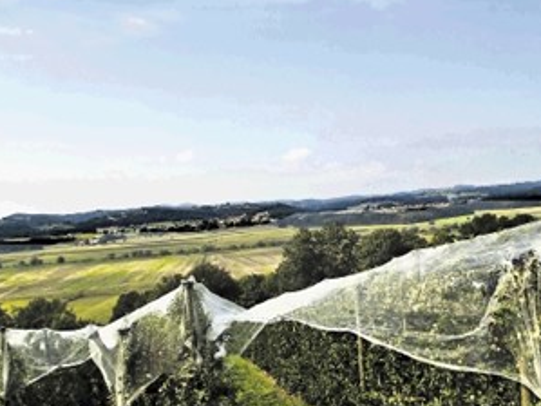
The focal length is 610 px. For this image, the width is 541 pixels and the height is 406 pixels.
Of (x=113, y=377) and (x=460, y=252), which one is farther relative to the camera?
(x=113, y=377)

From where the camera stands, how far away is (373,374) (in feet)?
45.2

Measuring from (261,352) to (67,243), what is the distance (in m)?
46.7

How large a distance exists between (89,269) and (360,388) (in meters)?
64.2

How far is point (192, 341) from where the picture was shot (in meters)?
13.2

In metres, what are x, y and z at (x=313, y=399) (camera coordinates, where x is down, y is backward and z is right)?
(6.22, -19.60, 1.45)

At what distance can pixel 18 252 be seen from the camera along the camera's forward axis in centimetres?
7827

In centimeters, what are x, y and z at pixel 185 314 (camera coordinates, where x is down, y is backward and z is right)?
(233, -1329, -171)

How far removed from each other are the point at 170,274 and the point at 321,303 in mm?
54217

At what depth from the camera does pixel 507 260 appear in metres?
6.97

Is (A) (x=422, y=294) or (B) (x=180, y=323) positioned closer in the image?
(A) (x=422, y=294)

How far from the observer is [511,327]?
6722 millimetres

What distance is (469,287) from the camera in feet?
24.2

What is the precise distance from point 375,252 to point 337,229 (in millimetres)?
7972

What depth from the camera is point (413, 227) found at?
67.9 metres

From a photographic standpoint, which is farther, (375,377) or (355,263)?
(355,263)

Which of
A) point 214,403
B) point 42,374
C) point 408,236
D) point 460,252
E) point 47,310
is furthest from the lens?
point 408,236

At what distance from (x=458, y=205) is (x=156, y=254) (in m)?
47.8

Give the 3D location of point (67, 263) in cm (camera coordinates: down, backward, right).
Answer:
(737, -7956, -2432)

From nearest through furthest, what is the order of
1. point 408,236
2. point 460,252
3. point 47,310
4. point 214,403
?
1. point 460,252
2. point 214,403
3. point 47,310
4. point 408,236

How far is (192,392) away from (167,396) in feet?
2.10

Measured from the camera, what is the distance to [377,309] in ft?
31.5

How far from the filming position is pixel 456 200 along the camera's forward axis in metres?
49.0
